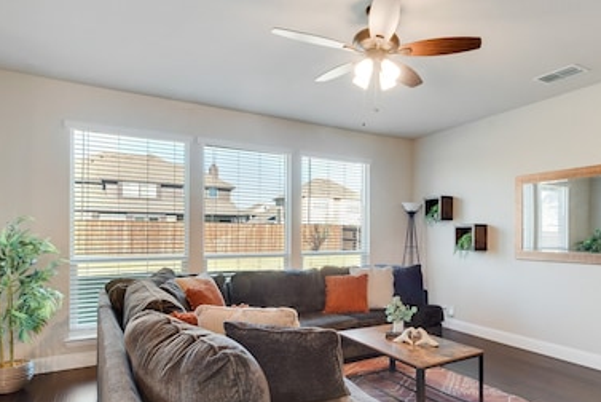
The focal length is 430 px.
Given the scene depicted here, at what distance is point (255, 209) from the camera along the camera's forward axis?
5316mm

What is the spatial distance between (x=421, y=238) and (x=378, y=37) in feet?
13.0

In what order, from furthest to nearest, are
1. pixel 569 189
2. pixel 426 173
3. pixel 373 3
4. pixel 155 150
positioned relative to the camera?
pixel 426 173 → pixel 155 150 → pixel 569 189 → pixel 373 3

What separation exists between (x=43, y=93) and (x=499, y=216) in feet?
15.8

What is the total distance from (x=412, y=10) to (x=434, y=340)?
228 centimetres

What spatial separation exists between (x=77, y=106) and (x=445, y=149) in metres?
4.22

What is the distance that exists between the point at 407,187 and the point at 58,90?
14.0ft

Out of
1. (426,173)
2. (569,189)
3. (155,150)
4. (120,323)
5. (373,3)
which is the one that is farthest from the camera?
(426,173)

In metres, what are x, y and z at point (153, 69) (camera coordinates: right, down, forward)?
(-1.22, -1.12, 4.13)

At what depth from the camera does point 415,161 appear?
6294mm

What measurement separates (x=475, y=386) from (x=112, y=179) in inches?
157

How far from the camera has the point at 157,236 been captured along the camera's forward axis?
4855 millimetres

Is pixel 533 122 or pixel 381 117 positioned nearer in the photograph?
pixel 533 122

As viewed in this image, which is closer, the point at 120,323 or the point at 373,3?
the point at 373,3

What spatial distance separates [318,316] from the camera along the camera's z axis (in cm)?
427

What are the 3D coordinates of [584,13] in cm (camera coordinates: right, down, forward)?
(185, -122, 259)

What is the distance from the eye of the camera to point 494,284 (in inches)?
186

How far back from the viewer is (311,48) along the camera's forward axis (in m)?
3.44

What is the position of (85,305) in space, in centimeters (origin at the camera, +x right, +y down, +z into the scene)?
(-205, 105, 456)

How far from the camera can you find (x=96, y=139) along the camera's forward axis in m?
4.72

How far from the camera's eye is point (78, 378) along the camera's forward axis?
4.09m

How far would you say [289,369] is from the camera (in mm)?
1669

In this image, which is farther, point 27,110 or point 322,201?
point 322,201
